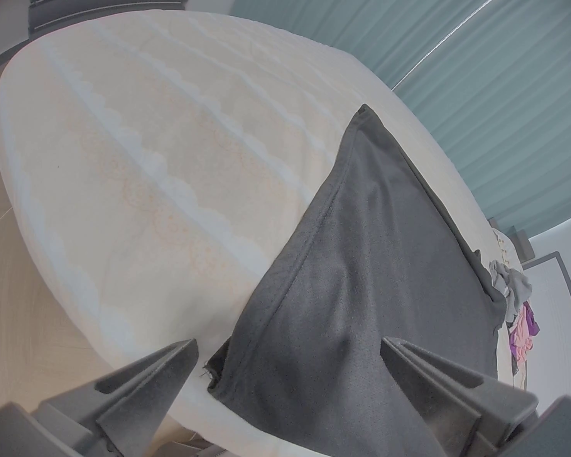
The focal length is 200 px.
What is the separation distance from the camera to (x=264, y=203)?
14.1 cm

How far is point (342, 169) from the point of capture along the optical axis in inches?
7.80

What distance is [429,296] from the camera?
0.631ft

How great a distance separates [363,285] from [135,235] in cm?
15.4

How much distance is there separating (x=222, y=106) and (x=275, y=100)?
0.076m

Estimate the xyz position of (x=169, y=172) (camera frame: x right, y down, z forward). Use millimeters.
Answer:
(-73, -36, 116)

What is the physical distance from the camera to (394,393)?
114 mm

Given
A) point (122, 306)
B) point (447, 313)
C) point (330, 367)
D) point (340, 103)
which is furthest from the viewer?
point (340, 103)

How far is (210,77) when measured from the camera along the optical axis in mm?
181

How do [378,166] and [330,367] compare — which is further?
[378,166]

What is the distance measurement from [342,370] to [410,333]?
0.093 meters

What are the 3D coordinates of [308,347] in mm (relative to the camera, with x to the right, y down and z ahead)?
(13, 66, 100)

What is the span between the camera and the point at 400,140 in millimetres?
418

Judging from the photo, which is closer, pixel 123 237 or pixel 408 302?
pixel 123 237

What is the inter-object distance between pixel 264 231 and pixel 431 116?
1.656m

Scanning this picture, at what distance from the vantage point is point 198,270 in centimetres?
10.1

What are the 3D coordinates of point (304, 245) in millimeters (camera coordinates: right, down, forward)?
(13, 11, 135)

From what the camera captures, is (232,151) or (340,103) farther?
(340,103)

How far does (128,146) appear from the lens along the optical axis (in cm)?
10.9

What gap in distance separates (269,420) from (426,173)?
53.8 cm

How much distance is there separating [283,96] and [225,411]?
29.9 cm

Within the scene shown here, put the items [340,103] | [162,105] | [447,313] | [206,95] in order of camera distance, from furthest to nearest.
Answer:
[340,103] → [447,313] → [206,95] → [162,105]

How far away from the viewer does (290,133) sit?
0.196 metres
